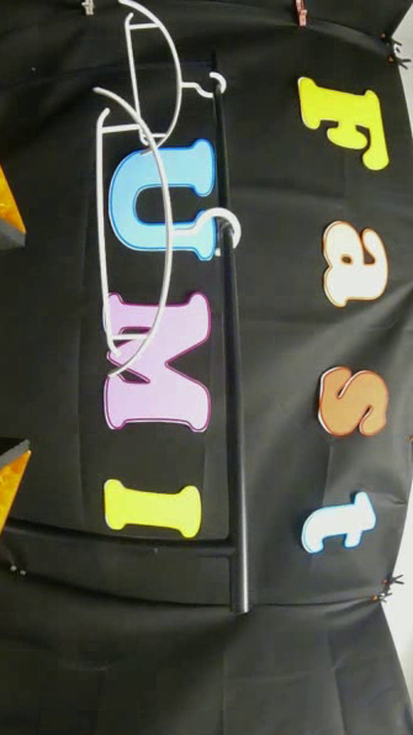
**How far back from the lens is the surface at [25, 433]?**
102.4 cm

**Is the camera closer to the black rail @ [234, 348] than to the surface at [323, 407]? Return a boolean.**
true

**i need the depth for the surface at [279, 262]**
102.0 cm

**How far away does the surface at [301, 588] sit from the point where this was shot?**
113.9 cm

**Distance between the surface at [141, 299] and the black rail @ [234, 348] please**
62.7 cm

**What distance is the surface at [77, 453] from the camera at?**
103.7 cm

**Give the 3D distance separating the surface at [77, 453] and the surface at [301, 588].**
91.9 cm

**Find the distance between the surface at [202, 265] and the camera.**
99.1 cm

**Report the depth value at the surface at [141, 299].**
98.5 cm

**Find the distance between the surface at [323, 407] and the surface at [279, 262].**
43.5 cm

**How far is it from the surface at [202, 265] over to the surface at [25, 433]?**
74.0 cm

